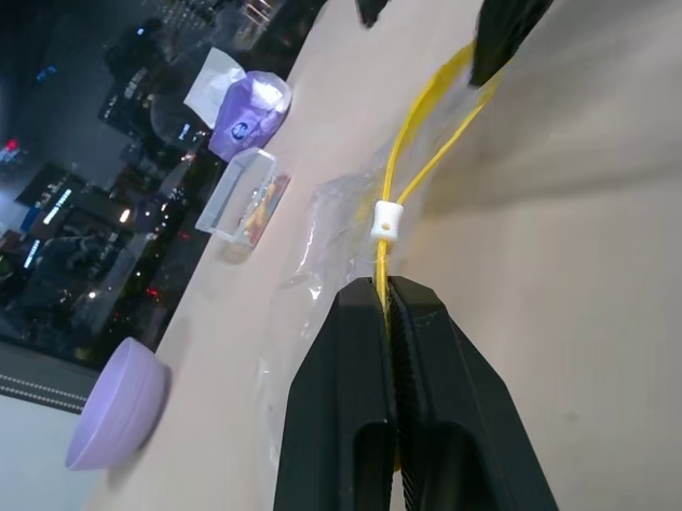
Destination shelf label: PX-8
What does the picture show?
A black gripper holds a yellow cord with a white bead on it above a pale table, with a clear plastic bag, a purple bowl, a clear box and a purple packet nearby, beside a window overlooking city lights at night.
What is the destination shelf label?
The destination shelf label is PX-8.
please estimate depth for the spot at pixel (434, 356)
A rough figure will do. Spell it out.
three inches
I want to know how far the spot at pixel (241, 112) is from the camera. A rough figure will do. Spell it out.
twenty-two inches
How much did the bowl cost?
I can't tell the bowl's price from the photo.
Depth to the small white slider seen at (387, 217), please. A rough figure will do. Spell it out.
four inches
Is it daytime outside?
No, it's dark outside.
